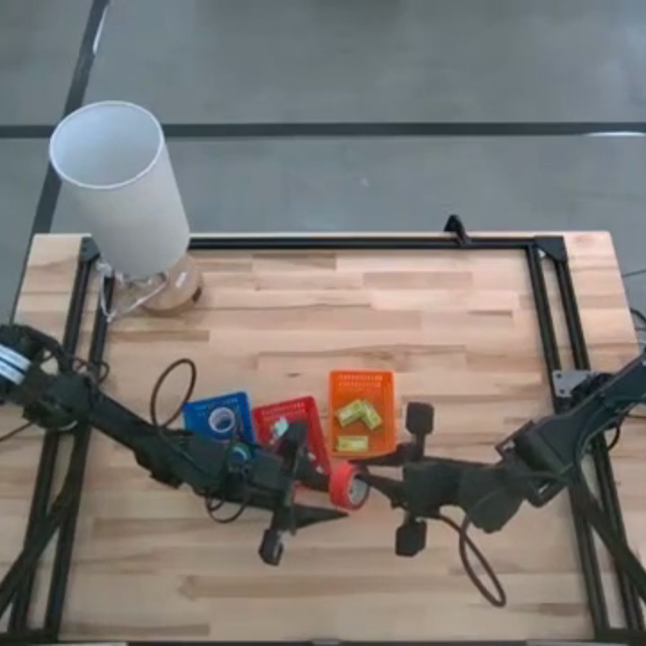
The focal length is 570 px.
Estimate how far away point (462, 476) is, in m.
0.681
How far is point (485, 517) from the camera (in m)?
0.595
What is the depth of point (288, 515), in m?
0.707
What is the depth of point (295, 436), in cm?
76.4
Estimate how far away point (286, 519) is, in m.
0.704
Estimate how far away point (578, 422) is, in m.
0.657
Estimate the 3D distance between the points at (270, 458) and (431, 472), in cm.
19.4
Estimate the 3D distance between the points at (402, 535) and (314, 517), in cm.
11.1
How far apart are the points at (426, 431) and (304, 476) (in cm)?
17.0
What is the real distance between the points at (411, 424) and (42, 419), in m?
0.576
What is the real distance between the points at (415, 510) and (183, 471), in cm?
27.4
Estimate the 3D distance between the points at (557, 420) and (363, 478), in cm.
24.6
